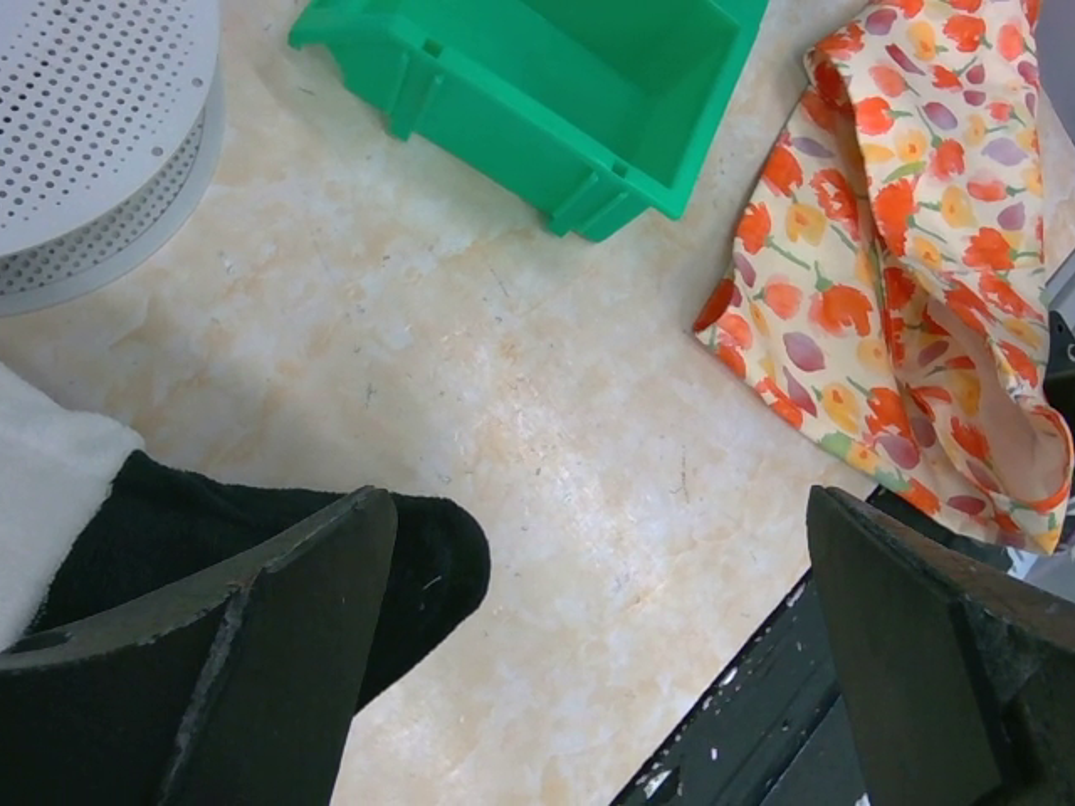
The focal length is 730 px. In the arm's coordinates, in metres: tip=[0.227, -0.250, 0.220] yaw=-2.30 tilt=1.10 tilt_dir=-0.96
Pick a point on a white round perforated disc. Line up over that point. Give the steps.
White round perforated disc: pixel (39, 99)
Going straight down, the gripper lands at: (442, 514)
Offset right in the picture ≈ -0.140 m
Offset up in the picture ≈ 0.131 m
Picture right, in the arm's axes = (cos(yaw), sin(yaw)) = (cos(-2.30), sin(-2.30)) = (-0.666, -0.746)
Picture up, in the arm's axes = (-sin(yaw), cos(yaw)) = (0.746, -0.666)
Move = offset right × picture right + offset up × picture up = -0.140 × (-0.666, -0.746) + 0.131 × (0.746, -0.666) = (0.191, 0.017) m
Goal = tip + move = (0.227, -0.250) + (0.191, 0.017) = (0.418, -0.233) m
Distance to move = √(0.191² + 0.017²) = 0.192 m
Already lined up (within 0.02 m)? 0.192 ≥ 0.02, so no
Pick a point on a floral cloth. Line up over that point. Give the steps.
Floral cloth: pixel (875, 314)
Going straight down, the gripper lands at: (442, 514)
Offset right in the picture ≈ 0.273 m
Offset up in the picture ≈ 0.127 m
Picture right, in the arm's axes = (cos(yaw), sin(yaw)) = (cos(-2.30), sin(-2.30)) = (-0.666, -0.746)
Picture up, in the arm's axes = (-sin(yaw), cos(yaw)) = (0.746, -0.666)
Move = offset right × picture right + offset up × picture up = 0.273 × (-0.666, -0.746) + 0.127 × (0.746, -0.666) = (-0.087, -0.288) m
Goal = tip + move = (0.227, -0.250) + (-0.087, -0.288) = (0.140, -0.538) m
Distance to move = √((-0.087)² + (-0.288)²) = 0.301 m
Already lined up (within 0.02 m)? 0.301 ≥ 0.02, so no
